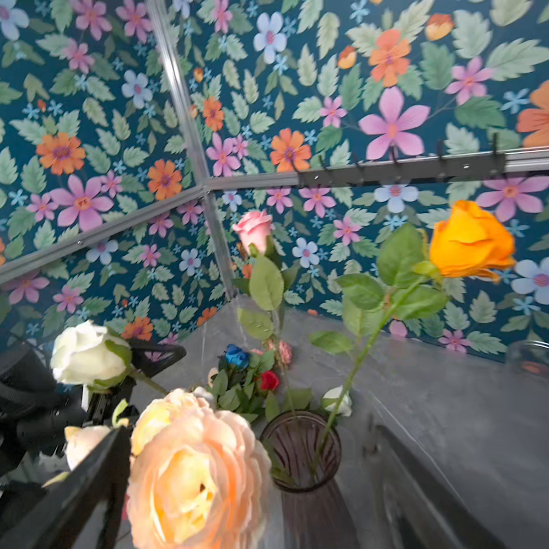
If the vase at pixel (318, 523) were turned to face the white rose at pixel (83, 361), would it be facing to the left or right in the photo?
1. right 2. left
2
Which of the white rose at pixel (83, 361) or the vase does not have the other one to its right, from the camera's view?
1. the white rose 2. the vase
2
